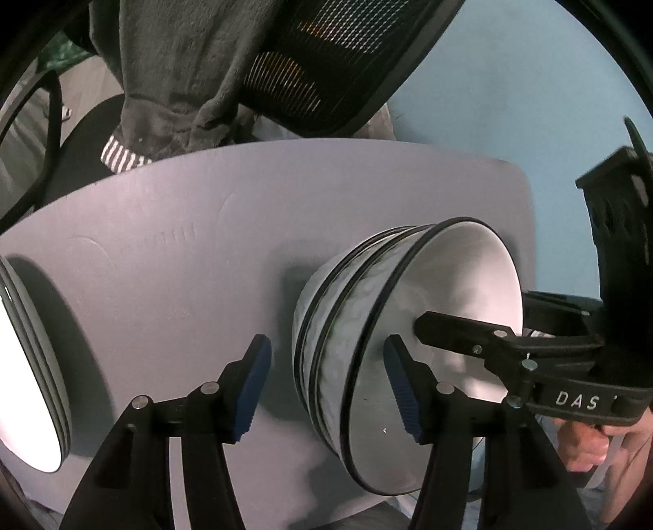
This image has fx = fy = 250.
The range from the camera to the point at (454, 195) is 0.185 meters.
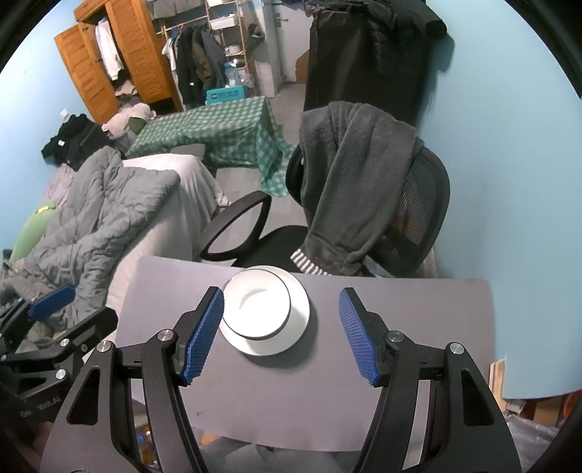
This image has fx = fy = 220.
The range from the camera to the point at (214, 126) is 1.342 meters.
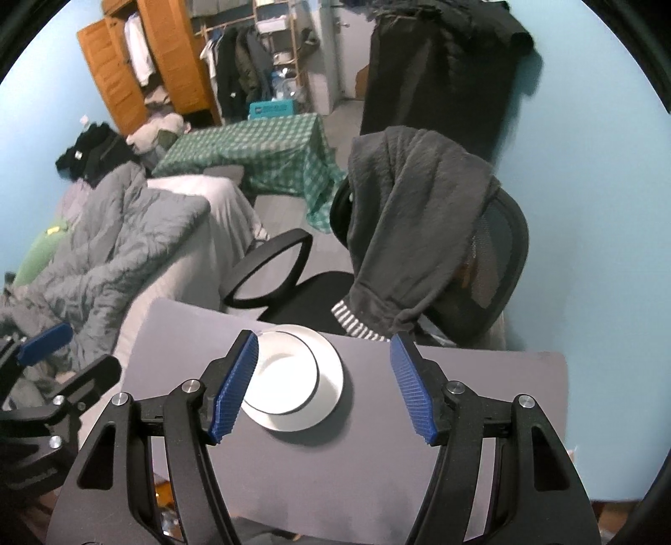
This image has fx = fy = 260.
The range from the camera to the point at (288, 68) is 1.514 meters.
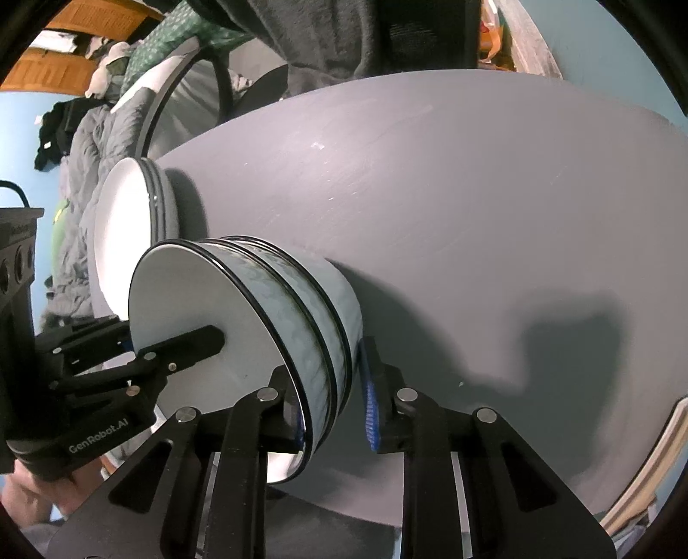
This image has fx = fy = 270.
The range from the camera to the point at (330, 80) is 0.327 meters.
